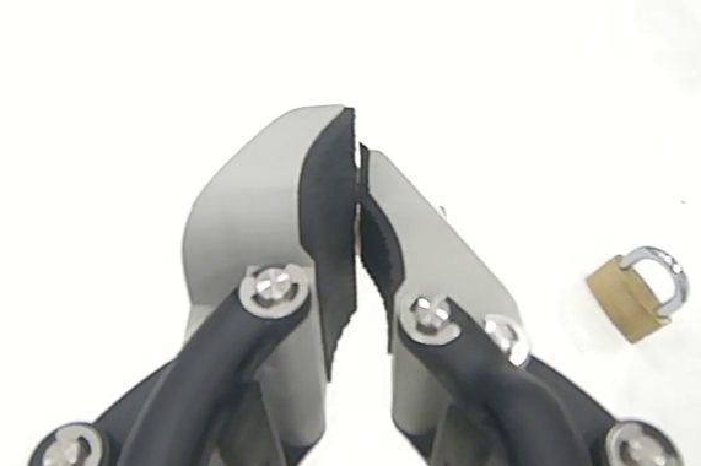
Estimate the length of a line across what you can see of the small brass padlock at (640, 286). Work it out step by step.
Actual span ≈ 4.4 cm
Edges: (617, 255), (668, 322)
Span in the image = √((668 - 617)² + (322 - 255)²) = 84 px
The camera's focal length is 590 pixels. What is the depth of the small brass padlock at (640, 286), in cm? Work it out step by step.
Depth = focal length × actual span / span in the image = 590 × 4.4 / 84 = 30.9 cm
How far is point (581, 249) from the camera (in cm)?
36.7
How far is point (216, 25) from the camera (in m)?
0.417
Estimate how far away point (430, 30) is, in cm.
45.4
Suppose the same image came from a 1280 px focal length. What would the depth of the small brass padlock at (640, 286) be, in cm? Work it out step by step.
Depth = focal length × actual span / span in the image = 1280 × 4.4 / 84 = 67.0 cm
